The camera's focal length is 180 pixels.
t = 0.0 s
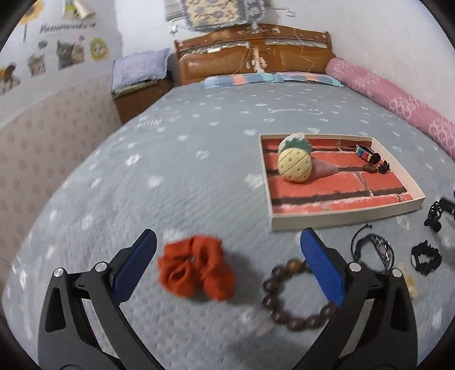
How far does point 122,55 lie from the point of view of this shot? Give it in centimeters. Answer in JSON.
{"estimate_cm": 148.3}
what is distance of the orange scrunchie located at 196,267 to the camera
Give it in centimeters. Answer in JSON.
{"estimate_cm": 16.0}
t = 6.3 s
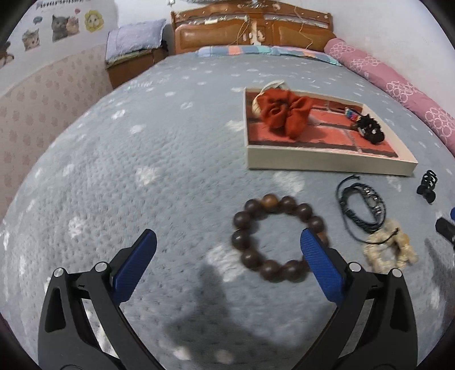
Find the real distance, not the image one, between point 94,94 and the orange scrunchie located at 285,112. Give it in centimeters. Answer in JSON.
{"estimate_cm": 184.2}
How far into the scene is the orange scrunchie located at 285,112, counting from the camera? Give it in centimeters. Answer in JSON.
{"estimate_cm": 24.7}
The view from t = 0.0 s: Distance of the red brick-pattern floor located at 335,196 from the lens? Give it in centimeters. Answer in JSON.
{"estimate_cm": 25.7}
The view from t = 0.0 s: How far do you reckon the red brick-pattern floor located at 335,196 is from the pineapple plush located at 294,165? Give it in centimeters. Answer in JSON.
{"estimate_cm": 9.2}
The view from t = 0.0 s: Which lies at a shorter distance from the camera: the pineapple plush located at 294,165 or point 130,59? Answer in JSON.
{"estimate": "pineapple plush located at 294,165"}
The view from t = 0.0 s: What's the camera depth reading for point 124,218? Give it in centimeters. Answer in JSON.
{"estimate_cm": 26.5}
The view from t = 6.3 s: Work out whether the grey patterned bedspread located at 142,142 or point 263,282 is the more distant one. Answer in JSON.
{"estimate": "grey patterned bedspread located at 142,142"}
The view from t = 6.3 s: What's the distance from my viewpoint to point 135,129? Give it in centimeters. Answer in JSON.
{"estimate_cm": 31.8}
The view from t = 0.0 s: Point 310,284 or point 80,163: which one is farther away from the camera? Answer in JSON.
{"estimate": "point 80,163"}
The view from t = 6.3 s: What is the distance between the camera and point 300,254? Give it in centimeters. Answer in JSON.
{"estimate_cm": 14.5}
